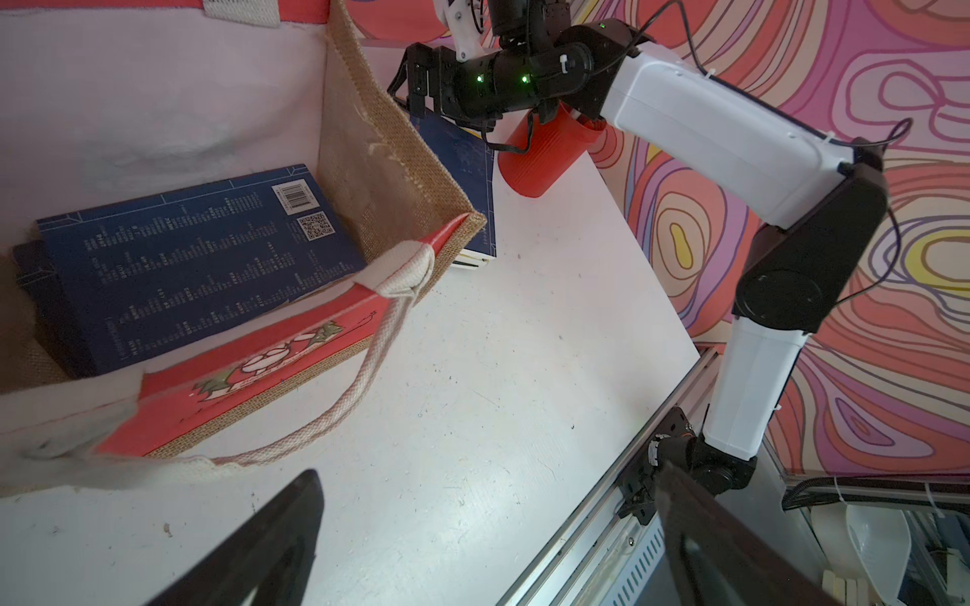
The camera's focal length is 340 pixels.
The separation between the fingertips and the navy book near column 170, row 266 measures 11.7 inches.
